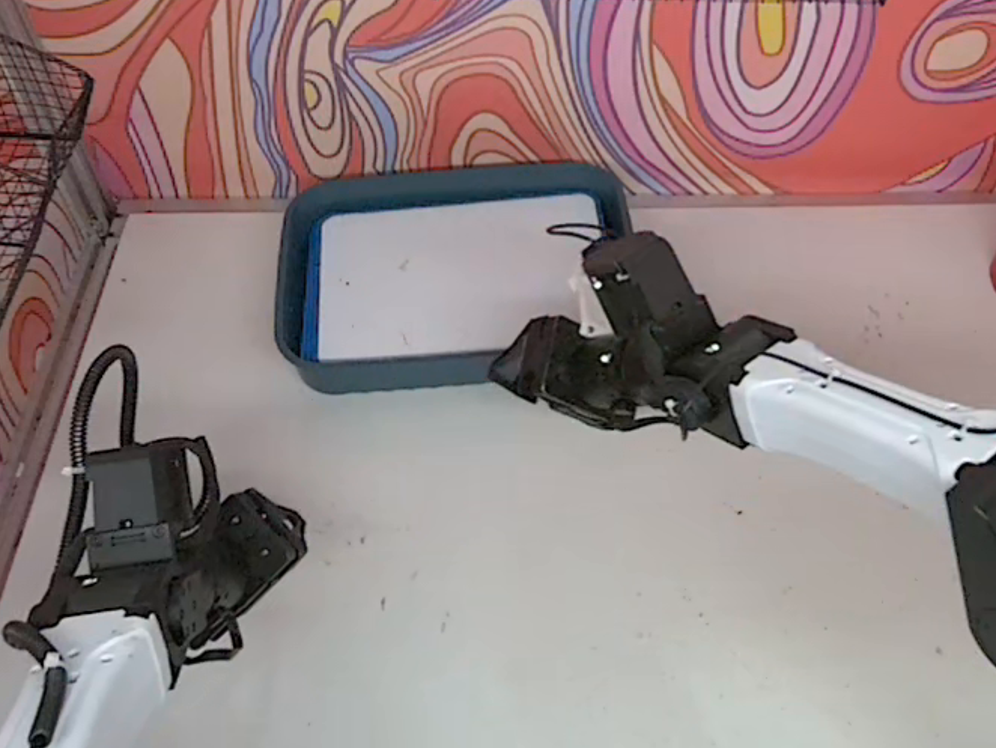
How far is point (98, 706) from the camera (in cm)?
52.8
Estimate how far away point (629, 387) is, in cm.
81.2
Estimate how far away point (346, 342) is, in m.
1.054
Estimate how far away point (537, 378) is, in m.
0.838
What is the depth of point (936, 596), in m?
0.933
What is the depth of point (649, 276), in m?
0.752
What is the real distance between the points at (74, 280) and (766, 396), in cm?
86.8
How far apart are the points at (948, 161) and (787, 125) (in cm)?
19.7
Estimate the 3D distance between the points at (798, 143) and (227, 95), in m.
0.612
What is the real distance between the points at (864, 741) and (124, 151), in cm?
94.9
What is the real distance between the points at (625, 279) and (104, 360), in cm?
34.4
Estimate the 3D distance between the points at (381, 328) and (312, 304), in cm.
7.9
